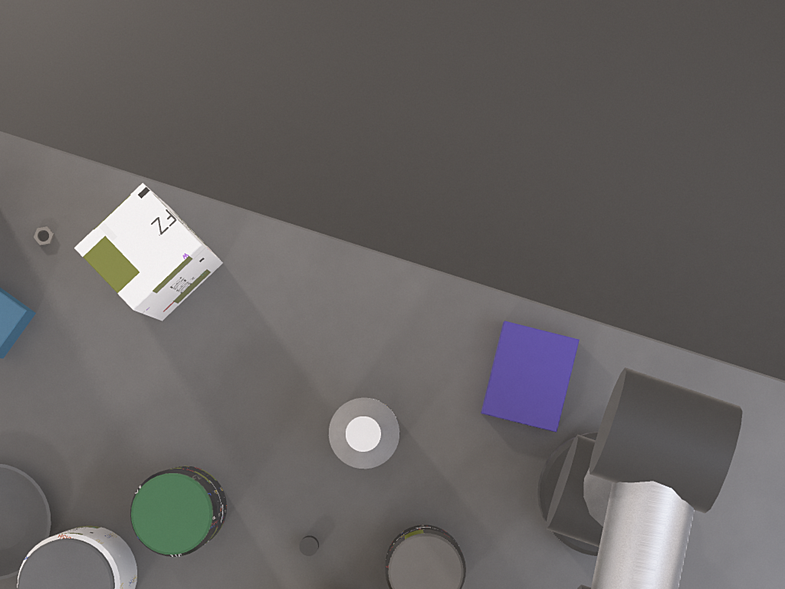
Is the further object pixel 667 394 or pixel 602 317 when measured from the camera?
pixel 602 317

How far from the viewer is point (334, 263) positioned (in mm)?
1951

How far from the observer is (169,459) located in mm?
1941

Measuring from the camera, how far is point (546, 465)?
6.284 feet

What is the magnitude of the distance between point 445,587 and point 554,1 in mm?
1164

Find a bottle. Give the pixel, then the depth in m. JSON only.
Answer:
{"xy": [364, 432], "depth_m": 1.767}

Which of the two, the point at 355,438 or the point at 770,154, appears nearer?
the point at 355,438

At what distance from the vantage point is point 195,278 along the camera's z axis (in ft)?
6.178

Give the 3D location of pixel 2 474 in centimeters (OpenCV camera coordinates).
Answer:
(-36.0, 16.6, 192.3)

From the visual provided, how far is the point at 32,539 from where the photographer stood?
1.926 metres

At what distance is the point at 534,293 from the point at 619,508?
1186 millimetres

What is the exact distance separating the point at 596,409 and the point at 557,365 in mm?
63

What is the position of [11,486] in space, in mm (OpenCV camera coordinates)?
(-354, 178, 1932)

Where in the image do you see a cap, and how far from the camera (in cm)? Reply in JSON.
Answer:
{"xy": [309, 545], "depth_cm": 191.4}

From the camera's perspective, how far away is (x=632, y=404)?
5.126 feet

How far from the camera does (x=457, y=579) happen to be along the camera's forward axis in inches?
72.22

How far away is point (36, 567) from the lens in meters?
1.790

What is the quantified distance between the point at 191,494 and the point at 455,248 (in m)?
1.020

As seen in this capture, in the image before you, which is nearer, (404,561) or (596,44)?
(404,561)
